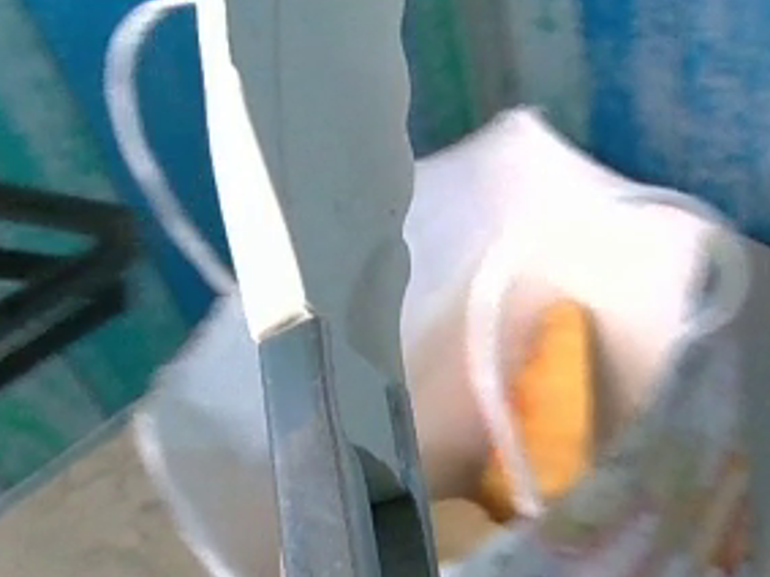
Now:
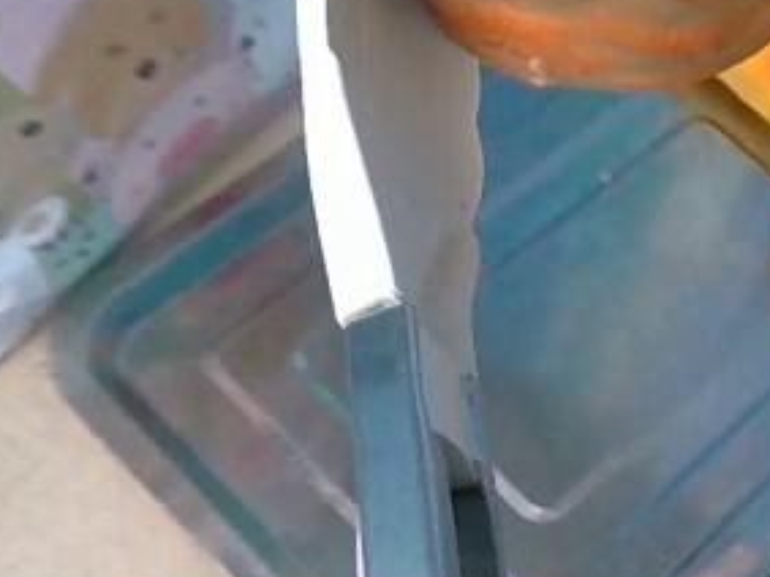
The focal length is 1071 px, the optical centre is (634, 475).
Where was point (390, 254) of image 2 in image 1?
moved
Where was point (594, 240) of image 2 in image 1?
out of view
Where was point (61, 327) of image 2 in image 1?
out of view
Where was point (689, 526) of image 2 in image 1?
out of view
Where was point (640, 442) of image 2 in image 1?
out of view
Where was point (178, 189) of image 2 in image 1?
out of view
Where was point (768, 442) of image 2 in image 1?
out of view
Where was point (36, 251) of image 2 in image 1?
out of view
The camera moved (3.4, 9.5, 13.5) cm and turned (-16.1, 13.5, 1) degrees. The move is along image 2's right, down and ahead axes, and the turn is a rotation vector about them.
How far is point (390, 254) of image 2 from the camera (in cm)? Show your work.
Same point in image 1: it moved, so can't triangulate
Depth ≈ 9.9 cm
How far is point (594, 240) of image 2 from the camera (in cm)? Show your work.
Same point in image 1: out of view, so can't triangulate
Depth ≈ 41.6 cm
